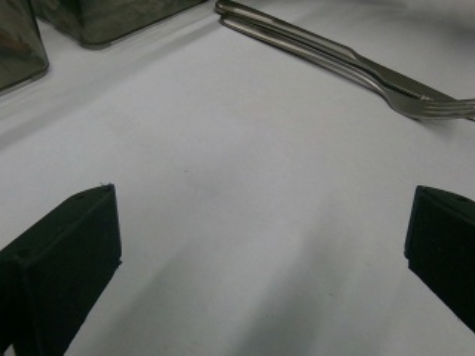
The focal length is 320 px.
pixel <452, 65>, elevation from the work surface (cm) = 0.0
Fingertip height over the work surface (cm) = 2.9
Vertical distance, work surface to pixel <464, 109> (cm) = 1.6
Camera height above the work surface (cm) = 12.1
